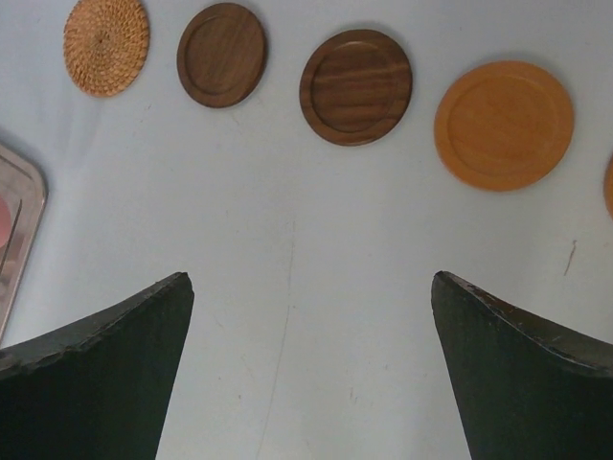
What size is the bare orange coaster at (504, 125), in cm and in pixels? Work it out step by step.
Physical size ≈ 9.0 cm
Edge pixels: (503, 60), (503, 191)
Size in pixels = 191 - 60 = 131 px
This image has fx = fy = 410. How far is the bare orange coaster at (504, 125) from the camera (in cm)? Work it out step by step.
Distance = focal length * physical size / size in pixels = 410 * 9.0 / 131 = 28.2 cm
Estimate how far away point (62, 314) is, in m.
0.44
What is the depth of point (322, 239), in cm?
34.1
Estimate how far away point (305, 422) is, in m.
0.35
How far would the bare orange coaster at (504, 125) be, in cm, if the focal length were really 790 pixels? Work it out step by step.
Distance = focal length * physical size / size in pixels = 790 * 9.0 / 131 = 54.3 cm
